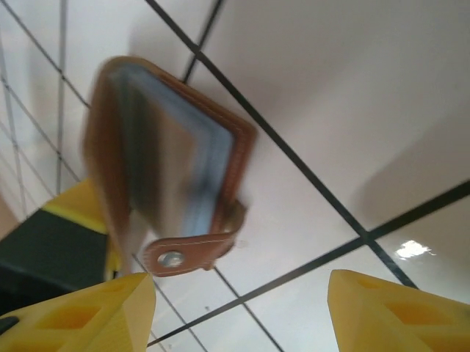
### My fingers need to get to the card holder at pixel (167,153). Left or right, up or down, forward or back, by how much each?
36 mm left, 19 mm up and 67 mm forward

